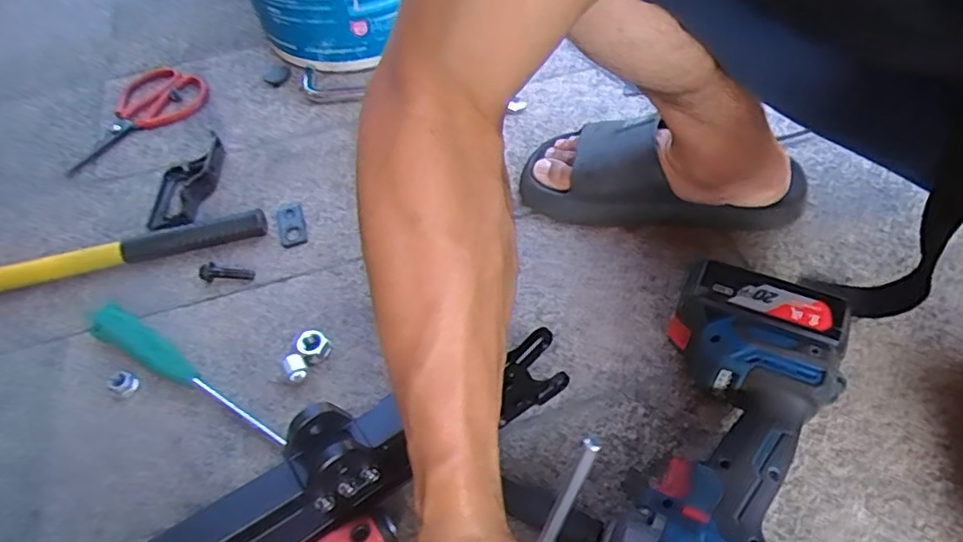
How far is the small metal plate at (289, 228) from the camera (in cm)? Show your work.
Edge pixels: (286, 204), (296, 246)
True span: about 4.2 cm
Span in the image = sqrt((296 - 286)^2 + (246 - 204)^2) = 43 px
Focal length: about 620 px
Depth = focal length * true span / span in the image = 620 * 4.2 / 43 = 60.6 cm
